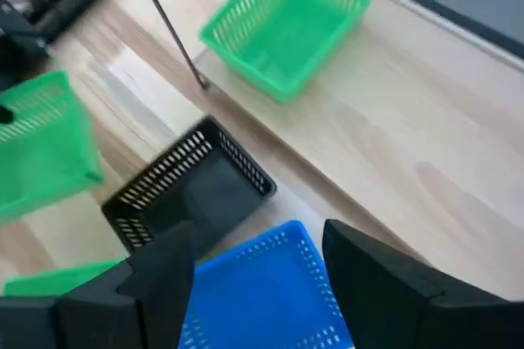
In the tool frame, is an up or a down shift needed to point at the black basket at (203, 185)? In gripper coordinates, pointing straight at the black basket at (203, 185) requires the gripper to move down.
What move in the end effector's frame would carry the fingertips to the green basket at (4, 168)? It's 25.3 centimeters to the left, 5.3 centimeters down and 22.5 centimeters forward in the gripper's frame.
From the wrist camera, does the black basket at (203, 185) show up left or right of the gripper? I'd say left.
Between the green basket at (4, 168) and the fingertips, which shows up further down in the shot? In the shot, the fingertips appear further down.
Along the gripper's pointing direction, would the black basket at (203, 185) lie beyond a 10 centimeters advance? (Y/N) Y
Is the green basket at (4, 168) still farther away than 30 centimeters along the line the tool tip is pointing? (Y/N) N
